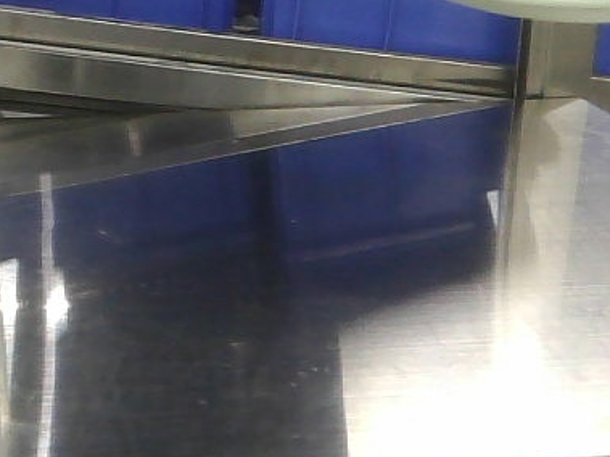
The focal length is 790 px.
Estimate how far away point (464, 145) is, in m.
0.903
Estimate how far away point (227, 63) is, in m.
0.820
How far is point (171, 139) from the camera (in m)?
0.794
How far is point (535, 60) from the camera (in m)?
0.800
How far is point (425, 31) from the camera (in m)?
0.854
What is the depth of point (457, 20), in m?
0.850
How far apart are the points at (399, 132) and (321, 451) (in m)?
0.638
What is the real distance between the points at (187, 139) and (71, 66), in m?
0.129
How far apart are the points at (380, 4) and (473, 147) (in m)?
0.194
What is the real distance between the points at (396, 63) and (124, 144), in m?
0.295
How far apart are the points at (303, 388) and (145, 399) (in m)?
0.066
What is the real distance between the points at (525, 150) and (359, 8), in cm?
23.2
